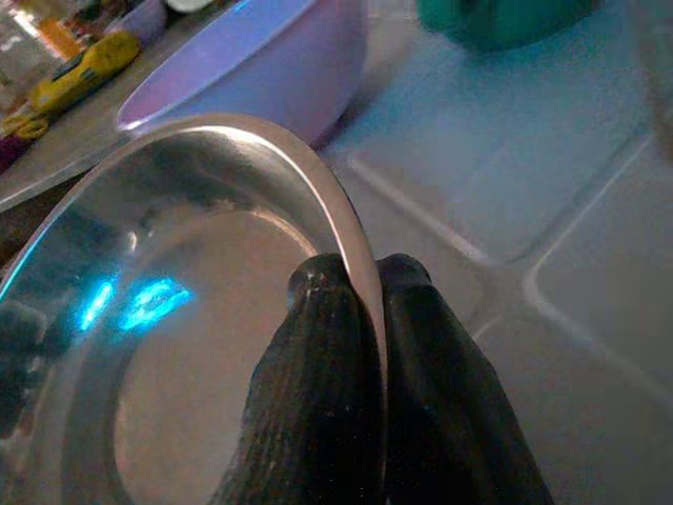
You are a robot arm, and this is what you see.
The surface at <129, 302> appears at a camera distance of 6.3 inches.
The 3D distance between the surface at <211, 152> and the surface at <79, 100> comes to 35.9 inches.
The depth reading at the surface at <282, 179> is 4.4 inches.
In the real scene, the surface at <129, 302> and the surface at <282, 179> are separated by 3.6 inches, point to point.
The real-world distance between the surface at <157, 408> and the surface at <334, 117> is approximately 6.7 inches.
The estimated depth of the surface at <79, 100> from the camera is 33.5 inches.
